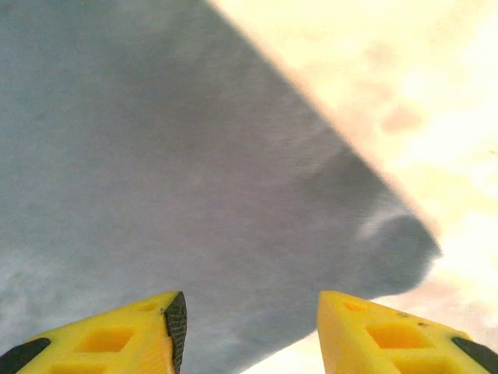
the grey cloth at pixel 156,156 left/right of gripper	Left
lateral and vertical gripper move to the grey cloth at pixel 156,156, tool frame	0.041m left, 0.028m up
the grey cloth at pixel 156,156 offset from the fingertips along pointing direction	0.058m
